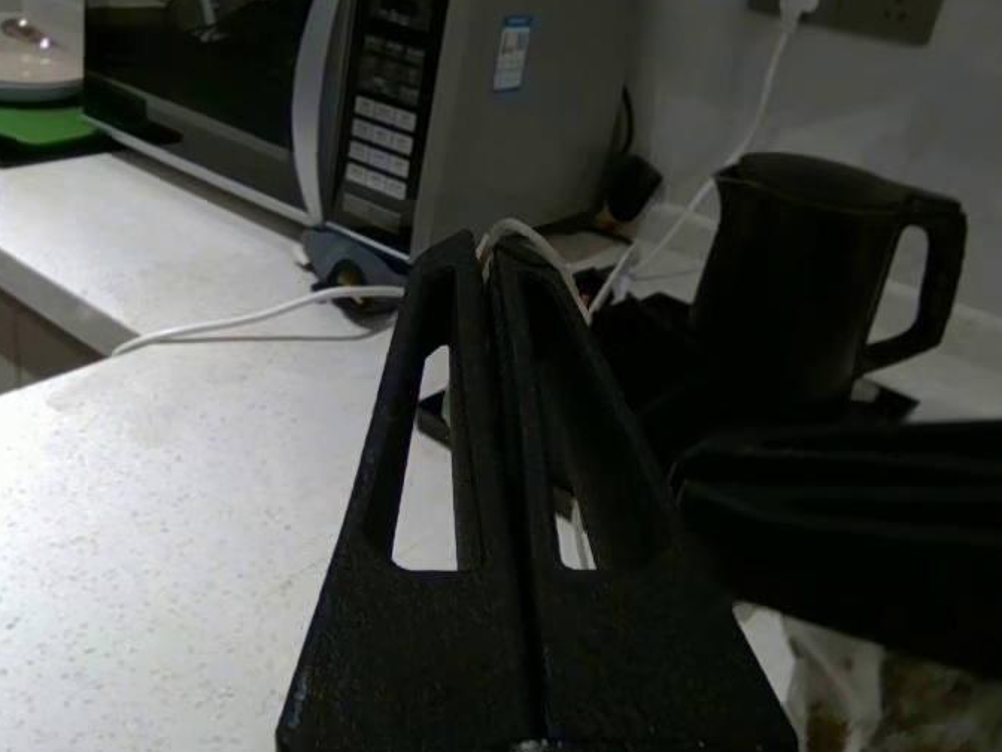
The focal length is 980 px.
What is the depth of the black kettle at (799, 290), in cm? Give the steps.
Physical span ~ 18.2 cm
Edges: (703, 272), (949, 320)
Apparent span = sqrt((949 - 703)**2 + (320 - 272)**2) = 251 px
Depth = focal length * physical span / apparent span = 980 * 18.2 / 251 = 71.1 cm
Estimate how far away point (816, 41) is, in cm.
92.9
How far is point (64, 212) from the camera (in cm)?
93.1
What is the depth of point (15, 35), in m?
1.488
